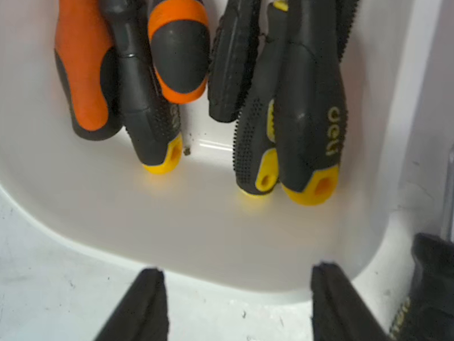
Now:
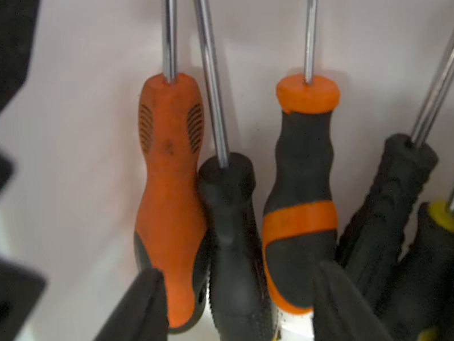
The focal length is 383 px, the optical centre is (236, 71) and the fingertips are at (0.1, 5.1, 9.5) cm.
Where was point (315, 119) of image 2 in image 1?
out of view
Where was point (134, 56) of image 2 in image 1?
out of view
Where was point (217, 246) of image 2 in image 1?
[118, 54]
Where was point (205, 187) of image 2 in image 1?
out of view
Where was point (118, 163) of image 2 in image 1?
out of view
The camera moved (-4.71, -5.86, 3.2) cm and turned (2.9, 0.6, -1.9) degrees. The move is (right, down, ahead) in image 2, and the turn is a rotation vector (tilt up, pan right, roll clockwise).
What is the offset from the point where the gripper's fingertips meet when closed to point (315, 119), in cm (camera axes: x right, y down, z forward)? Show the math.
In image 1: out of view, so can't triangulate
Depth by eye ≈ 11.7 cm
Right of the camera ≈ 2.4 cm
Down from the camera ≈ 1.3 cm
From the fingertips = (right, down, depth) − fingertips = (2.4, 1.3, 11.7) − (0.1, 5.1, 9.5) = (2.3, -3.8, 2.2) cm
If I closed now, would that point be between the fingertips? no
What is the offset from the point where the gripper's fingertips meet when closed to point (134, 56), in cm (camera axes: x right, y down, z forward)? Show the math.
In image 1: out of view, so can't triangulate
Depth by eye ≈ 12.9 cm
Right of the camera = (x − centre x) × depth / focal length = (134 − 236) × 12.9 / 383 = -3.4 cm
Down from the camera = (y − centre y) × depth / focal length = (56 − 71) × 12.9 / 383 = -0.5 cm
From the fingertips = (right, down, depth) − fingertips = (-3.4, -0.5, 12.9) − (0.1, 5.1, 9.5) = (-3.5, -5.6, 3.4) cm
If I closed now, would that point be between the fingertips? no
